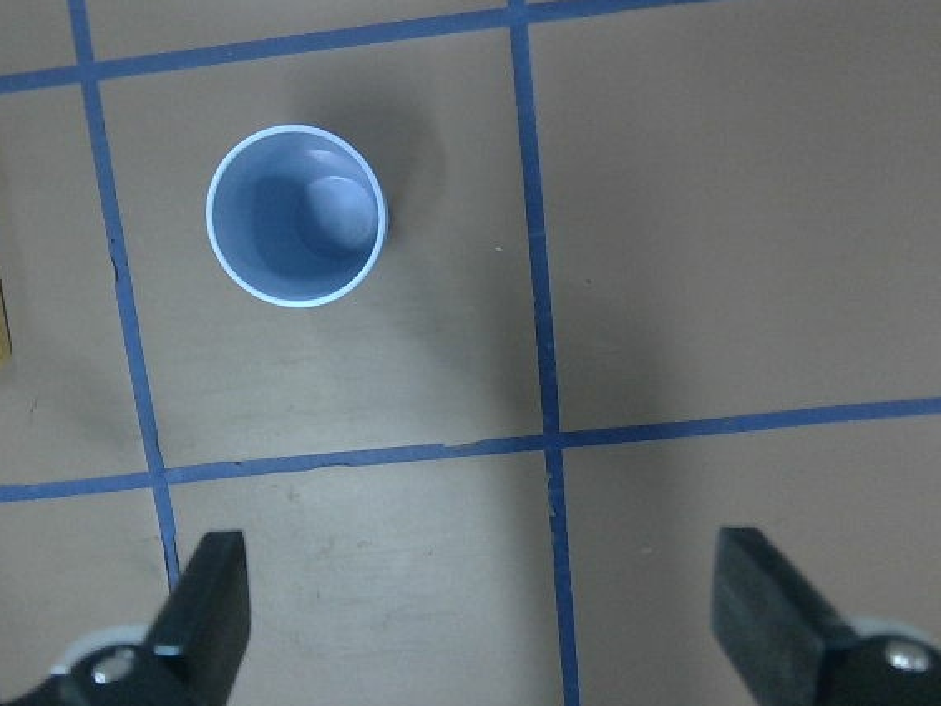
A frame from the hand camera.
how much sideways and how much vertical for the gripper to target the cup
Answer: Needs 8.8 centimetres to the left and 6.1 centimetres up to point at the cup.
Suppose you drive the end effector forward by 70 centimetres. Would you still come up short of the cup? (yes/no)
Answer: No
